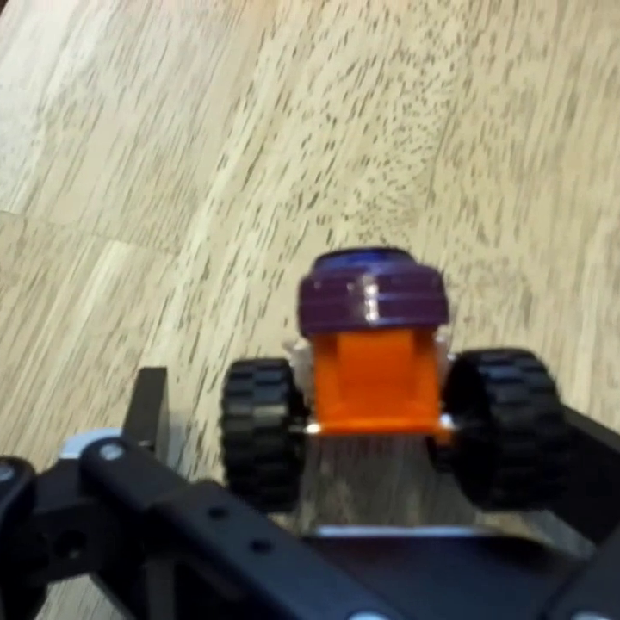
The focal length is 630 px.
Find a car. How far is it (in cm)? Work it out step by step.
Position in the image: (363, 384)
Edge pixels: (223, 381), (551, 377)
Apparent size = sqrt((551 - 223)^2 + (381 - 377)^2) = 328 px
True size: about 5.7 cm
Distance from the camera = focal length * true size / apparent size = 630 * 5.7 / 328 = 10.9 cm
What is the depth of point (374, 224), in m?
0.175
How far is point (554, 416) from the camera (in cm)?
10.7
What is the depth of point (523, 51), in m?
0.183
